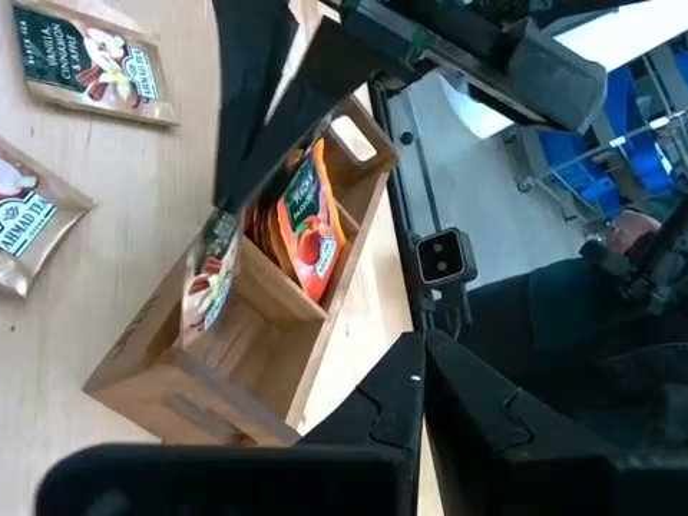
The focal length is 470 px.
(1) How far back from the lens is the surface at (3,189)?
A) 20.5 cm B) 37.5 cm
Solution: A
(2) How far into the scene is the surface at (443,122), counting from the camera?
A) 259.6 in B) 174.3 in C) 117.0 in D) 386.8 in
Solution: C
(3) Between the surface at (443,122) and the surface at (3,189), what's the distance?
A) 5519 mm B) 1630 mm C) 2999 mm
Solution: C
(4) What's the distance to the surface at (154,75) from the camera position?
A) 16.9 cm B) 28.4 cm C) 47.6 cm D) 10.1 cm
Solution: B
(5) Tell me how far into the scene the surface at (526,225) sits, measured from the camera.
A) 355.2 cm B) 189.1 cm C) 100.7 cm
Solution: A
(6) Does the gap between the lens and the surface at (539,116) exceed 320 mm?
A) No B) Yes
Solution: A
